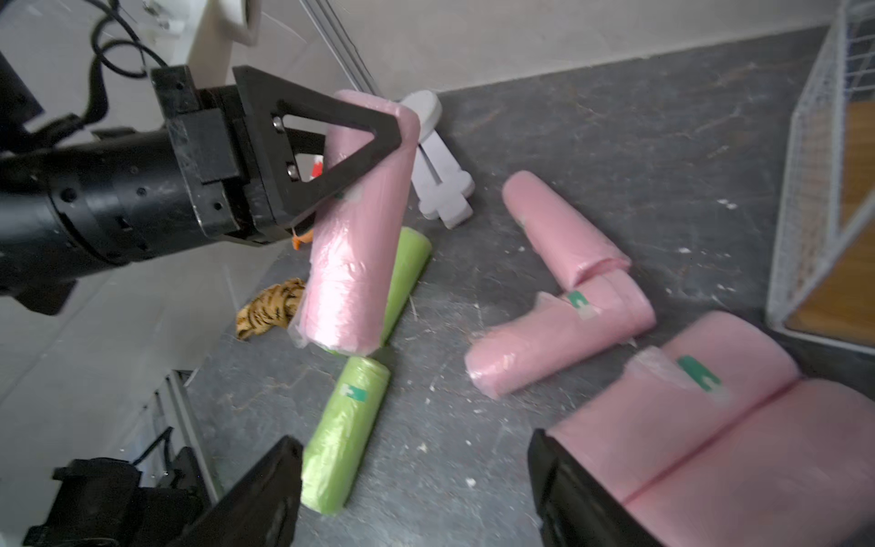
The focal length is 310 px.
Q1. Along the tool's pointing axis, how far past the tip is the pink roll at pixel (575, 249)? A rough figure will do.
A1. Approx. 18 cm.

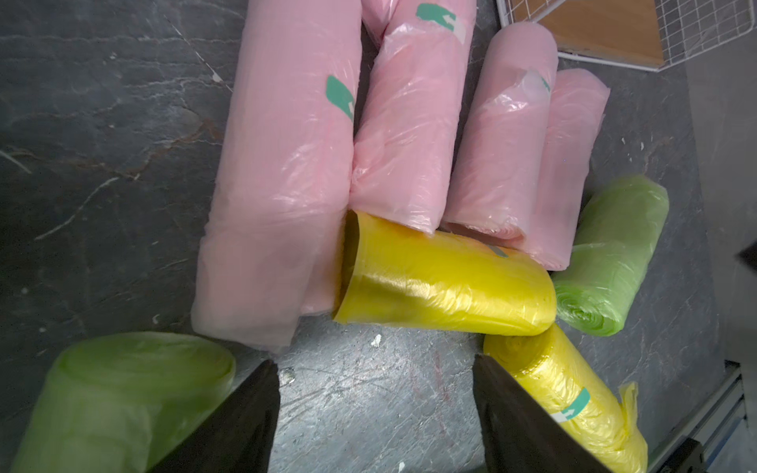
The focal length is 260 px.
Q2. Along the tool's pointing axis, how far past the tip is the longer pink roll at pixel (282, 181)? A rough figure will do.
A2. Approx. 3 cm.

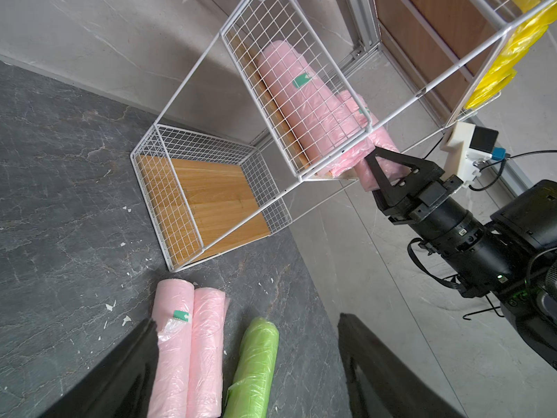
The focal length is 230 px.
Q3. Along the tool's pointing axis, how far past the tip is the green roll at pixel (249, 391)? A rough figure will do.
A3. Approx. 10 cm.

